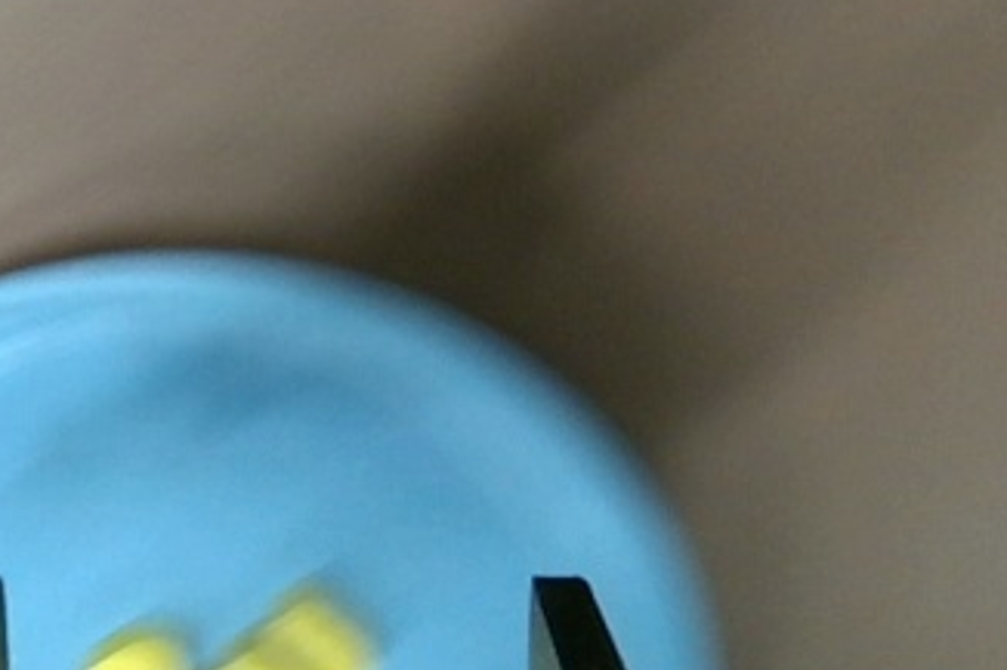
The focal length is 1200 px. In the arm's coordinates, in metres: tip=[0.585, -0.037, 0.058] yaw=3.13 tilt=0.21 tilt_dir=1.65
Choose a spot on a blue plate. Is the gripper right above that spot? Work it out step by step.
Blue plate: at (267, 492)
Where the gripper would land: (280, 425)
Error right in the image ≈ -0.003 m
Error up in the image ≈ -0.014 m
Image right, in the arm's axes = (cos(yaw), sin(yaw)) = (cos(3.13), sin(3.13)) = (-1.000, 0.012)
Image up, in the arm's axes = (-sin(yaw), cos(yaw)) = (-0.012, -1.000)
Move = error right × image right + error up × image up = -0.003 × (-1.000, 0.012) + (-0.014) × (-0.012, -1.000) = (0.003, 0.014) m
New position = tip + move = (0.585, -0.037) + (0.003, 0.014) = (0.588, -0.023) m
Length of the move = √(0.003² + 0.014²) = 0.014 m
Lined up (within 0.02 m)? 0.014 < 0.02, so yes
